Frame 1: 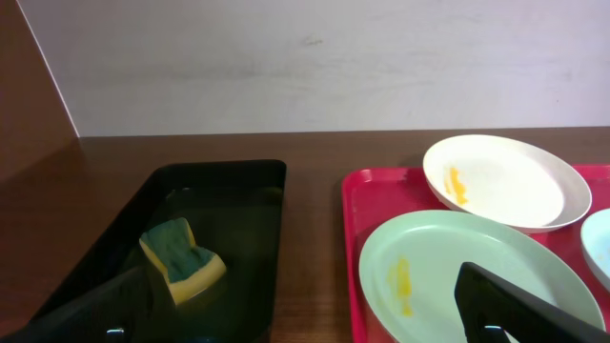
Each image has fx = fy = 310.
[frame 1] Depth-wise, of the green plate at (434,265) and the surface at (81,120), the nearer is the green plate at (434,265).
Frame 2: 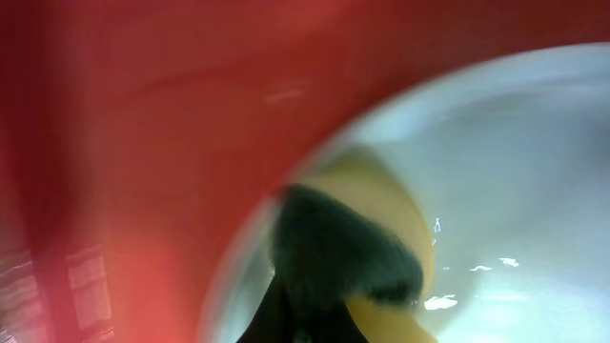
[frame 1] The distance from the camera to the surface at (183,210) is 41.4 centimeters.
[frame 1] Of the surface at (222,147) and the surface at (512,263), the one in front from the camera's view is the surface at (512,263).
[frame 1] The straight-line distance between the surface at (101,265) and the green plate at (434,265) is 33.6 centimeters.
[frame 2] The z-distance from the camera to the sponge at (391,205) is 9.8 centimeters.
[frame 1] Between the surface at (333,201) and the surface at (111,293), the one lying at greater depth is the surface at (333,201).
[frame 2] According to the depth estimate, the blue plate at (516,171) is 9.6 centimeters from the camera.
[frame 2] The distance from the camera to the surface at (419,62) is 8.7 centimeters.
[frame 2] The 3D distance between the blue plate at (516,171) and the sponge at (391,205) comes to 4.0 centimeters.
